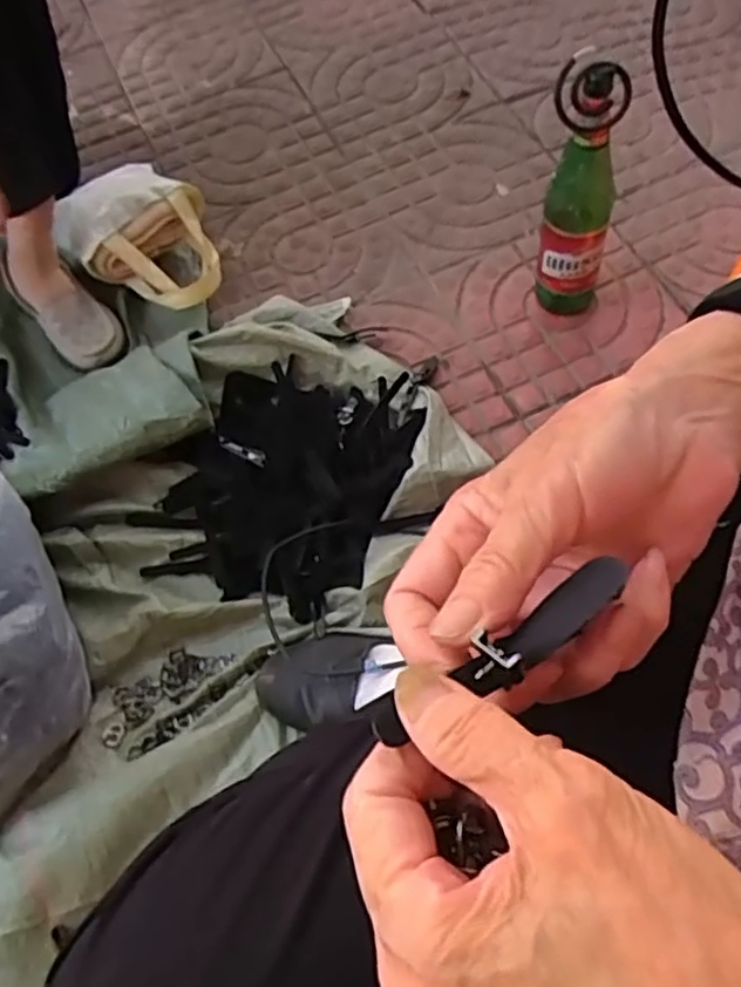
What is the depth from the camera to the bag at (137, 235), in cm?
94.0
